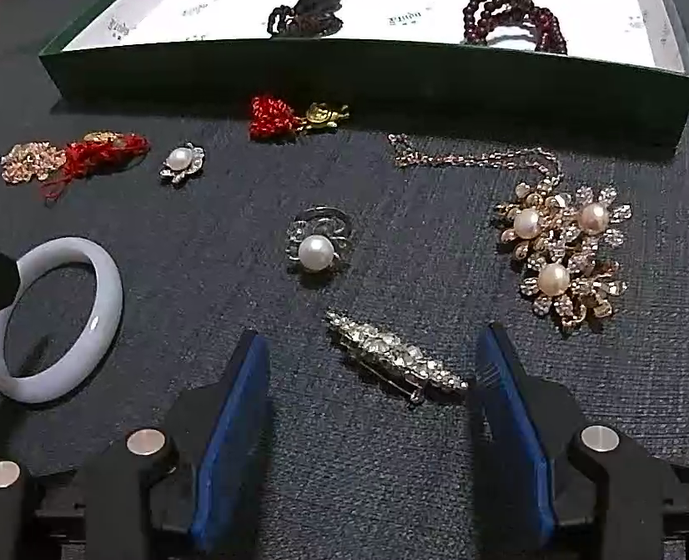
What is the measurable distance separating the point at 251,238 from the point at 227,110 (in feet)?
0.262

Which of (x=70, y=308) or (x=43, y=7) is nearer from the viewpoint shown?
(x=70, y=308)

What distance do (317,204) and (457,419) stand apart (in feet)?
0.296

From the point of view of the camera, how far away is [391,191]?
7.00 inches

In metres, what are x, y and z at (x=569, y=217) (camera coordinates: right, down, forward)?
(0.066, -0.017, 0.139)

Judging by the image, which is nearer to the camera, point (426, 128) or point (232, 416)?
point (232, 416)

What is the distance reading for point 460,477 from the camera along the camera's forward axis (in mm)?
122

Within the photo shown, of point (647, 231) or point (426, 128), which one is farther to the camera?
point (426, 128)

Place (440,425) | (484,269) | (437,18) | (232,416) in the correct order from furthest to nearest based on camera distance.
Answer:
1. (437,18)
2. (484,269)
3. (440,425)
4. (232,416)

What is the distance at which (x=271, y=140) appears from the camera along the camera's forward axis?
205 mm

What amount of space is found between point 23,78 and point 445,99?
313 millimetres

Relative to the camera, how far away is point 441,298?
151 mm

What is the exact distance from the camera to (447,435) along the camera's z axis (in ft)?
0.421

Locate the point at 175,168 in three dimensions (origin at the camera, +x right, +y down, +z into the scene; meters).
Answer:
(-0.070, -0.044, 0.199)

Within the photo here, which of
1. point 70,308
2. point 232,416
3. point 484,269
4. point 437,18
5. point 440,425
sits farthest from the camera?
point 437,18

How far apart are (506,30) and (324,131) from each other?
108 mm

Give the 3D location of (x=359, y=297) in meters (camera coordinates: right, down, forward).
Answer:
(0.005, 0.005, 0.157)

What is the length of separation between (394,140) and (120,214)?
116mm

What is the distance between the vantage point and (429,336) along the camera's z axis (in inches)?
5.72

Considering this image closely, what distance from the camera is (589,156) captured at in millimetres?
170

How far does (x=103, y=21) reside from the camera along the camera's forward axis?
0.274 m

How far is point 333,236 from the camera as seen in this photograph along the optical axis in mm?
169

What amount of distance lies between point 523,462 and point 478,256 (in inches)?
3.49
